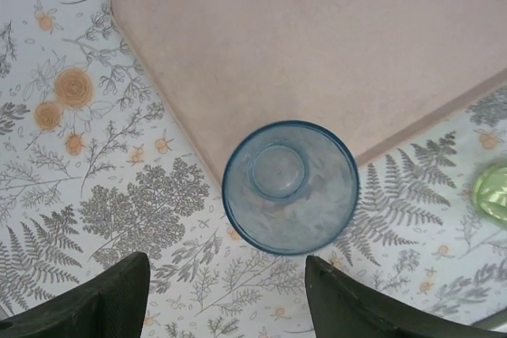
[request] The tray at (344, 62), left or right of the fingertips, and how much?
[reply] 108mm to the right
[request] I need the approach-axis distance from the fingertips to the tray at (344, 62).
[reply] 238mm
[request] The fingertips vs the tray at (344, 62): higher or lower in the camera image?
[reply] lower
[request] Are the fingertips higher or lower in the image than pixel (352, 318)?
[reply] higher
